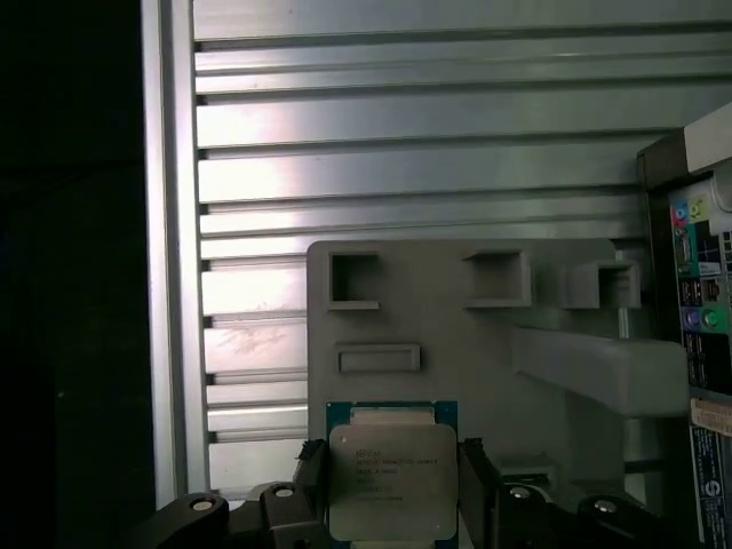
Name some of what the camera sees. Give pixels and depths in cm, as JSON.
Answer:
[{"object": "tray", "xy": [458, 332], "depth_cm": 31.3}, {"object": "cpu", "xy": [391, 482], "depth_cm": 15.0}, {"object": "table", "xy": [400, 172], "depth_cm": 32.3}]

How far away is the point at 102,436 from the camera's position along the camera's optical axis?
1117 mm

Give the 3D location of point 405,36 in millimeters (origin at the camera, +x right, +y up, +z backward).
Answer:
(30, 179, -329)

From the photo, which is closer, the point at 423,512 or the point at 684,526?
the point at 423,512

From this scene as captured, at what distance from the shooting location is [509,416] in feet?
1.02

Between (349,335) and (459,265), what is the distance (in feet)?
0.29

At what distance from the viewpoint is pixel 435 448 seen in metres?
0.15

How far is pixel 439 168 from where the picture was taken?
0.32m

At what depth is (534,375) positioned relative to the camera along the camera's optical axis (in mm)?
282

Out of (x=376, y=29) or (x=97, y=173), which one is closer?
(x=376, y=29)

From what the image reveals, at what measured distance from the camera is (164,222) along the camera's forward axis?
318 mm

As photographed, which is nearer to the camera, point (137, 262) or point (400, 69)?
point (400, 69)

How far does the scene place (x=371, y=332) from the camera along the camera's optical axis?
31.2 centimetres

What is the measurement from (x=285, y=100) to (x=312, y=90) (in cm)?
2.1

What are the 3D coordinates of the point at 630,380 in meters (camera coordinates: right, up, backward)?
(0.103, -0.039, -0.175)

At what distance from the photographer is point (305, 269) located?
31.9 cm

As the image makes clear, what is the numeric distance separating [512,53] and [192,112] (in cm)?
23.6

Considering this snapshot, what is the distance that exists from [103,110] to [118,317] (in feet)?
1.73
